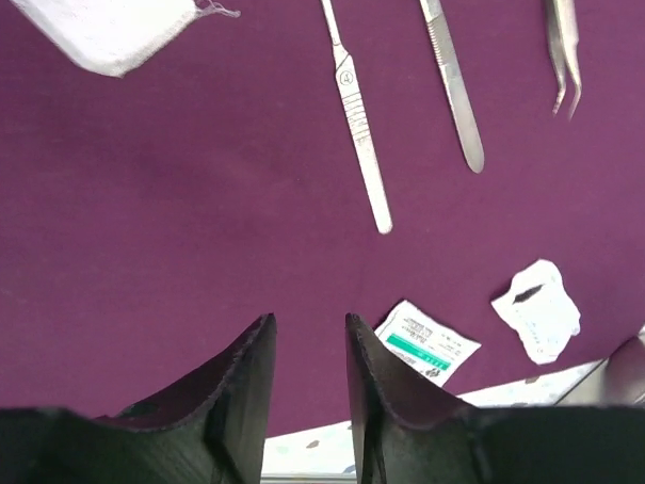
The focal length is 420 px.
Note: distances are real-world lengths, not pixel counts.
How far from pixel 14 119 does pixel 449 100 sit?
186 mm

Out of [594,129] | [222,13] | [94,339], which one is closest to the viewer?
[222,13]

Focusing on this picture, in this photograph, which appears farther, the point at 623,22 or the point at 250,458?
the point at 623,22

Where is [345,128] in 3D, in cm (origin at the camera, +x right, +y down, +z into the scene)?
(1.1, -5.4, 19.7)

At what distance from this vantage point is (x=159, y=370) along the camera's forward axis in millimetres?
234

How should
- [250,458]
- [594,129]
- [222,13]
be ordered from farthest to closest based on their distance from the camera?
[594,129], [222,13], [250,458]

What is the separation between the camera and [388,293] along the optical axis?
10.16 inches

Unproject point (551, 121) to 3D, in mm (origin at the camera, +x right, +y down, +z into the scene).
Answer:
(129, -68, 229)

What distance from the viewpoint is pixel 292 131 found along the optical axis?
191 mm

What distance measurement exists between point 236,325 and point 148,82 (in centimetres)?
13.2

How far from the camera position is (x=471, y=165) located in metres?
0.23

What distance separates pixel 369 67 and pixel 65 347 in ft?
0.66

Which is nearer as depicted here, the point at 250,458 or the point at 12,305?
the point at 250,458

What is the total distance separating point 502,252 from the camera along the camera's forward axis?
0.27 meters

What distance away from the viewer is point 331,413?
0.30 meters

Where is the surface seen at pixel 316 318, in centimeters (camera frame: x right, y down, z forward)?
(-0.4, 4.6, 25.0)

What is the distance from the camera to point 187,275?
211 millimetres

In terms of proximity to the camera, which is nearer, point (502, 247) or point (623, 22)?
point (623, 22)

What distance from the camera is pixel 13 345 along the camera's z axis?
20.2cm

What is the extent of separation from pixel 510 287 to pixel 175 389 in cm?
26.2

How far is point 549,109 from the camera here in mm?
225

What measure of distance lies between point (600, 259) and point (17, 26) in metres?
0.36

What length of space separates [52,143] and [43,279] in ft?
0.21
